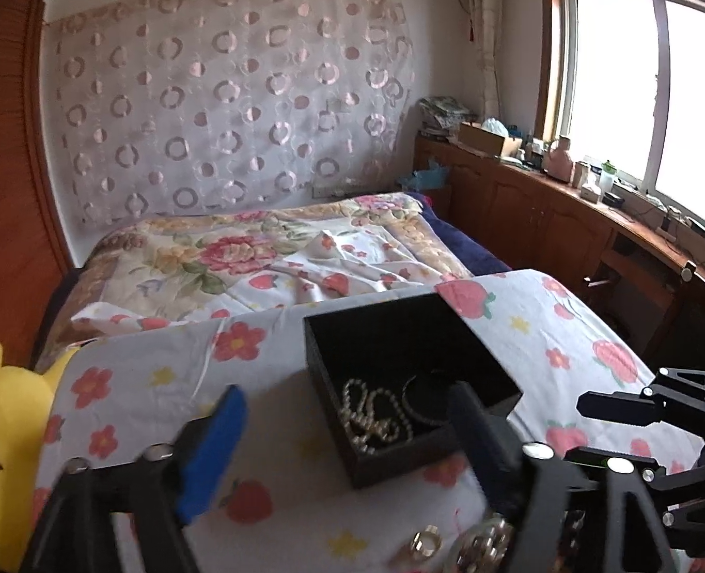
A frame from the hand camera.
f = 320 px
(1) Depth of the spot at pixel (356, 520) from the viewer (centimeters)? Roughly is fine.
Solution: It's roughly 17 cm from the lens.
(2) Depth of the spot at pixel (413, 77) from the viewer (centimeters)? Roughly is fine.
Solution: It's roughly 181 cm from the lens.
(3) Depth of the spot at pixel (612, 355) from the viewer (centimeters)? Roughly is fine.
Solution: It's roughly 30 cm from the lens.
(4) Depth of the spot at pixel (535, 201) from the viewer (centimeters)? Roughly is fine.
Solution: It's roughly 132 cm from the lens.
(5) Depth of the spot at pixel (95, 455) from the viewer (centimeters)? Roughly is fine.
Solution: It's roughly 17 cm from the lens.
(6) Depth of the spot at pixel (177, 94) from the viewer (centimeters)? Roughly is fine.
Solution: It's roughly 137 cm from the lens.
